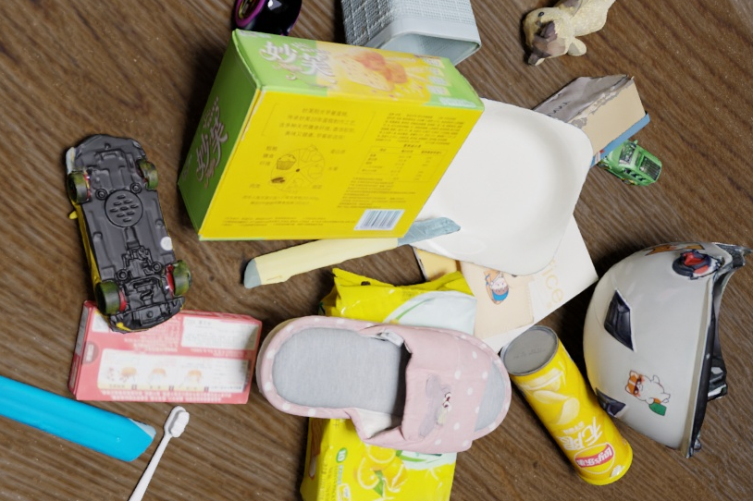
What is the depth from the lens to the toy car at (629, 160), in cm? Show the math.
Edges: (613, 150), (654, 182)
Actual size across the line of sight ≈ 6.1 cm
Size in the image = √((654 − 613)² + (182 − 150)²) = 52 px
Focal length ≈ 850 px
Depth = focal length × actual size / size in the image = 850 × 6.1 / 52 = 99.7 cm
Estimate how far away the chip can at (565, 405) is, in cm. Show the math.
Edges: (519, 334), (616, 481)
Actual size across the line of sight ≈ 20.1 cm
Size in the image = √((616 − 519)² + (481 − 334)²) = 176 px
Depth = focal length × actual size / size in the image = 850 × 20.1 / 176 = 97.1 cm
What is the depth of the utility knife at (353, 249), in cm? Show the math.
Edges: (243, 277), (450, 219)
Actual size across the line of sight ≈ 19.7 cm
Size in the image = √((450 − 243)² + (277 − 219)²) = 215 px
Depth = focal length × actual size / size in the image = 850 × 19.7 / 215 = 77.9 cm
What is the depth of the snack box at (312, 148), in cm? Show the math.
Edges: (193, 133), (470, 131)
Actual size across the line of sight ≈ 22.5 cm
Size in the image = √((470 − 193)² + (133 − 131)²) = 277 px
Depth = focal length × actual size / size in the image = 850 × 22.5 / 277 = 69.0 cm
